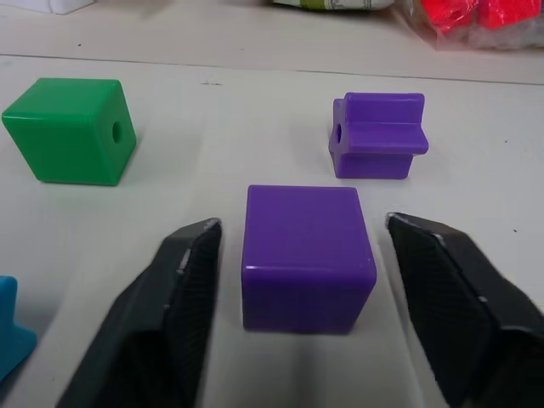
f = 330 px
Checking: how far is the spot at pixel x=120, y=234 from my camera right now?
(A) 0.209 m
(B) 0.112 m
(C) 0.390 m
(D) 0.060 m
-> (B)
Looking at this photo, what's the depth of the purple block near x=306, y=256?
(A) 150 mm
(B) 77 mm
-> (B)
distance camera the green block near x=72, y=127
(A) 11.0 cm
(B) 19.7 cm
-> (A)
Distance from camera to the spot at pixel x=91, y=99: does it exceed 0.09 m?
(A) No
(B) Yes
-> (B)
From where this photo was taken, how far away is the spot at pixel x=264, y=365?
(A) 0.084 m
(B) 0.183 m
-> (A)
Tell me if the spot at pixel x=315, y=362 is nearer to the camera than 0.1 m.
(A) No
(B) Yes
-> (B)
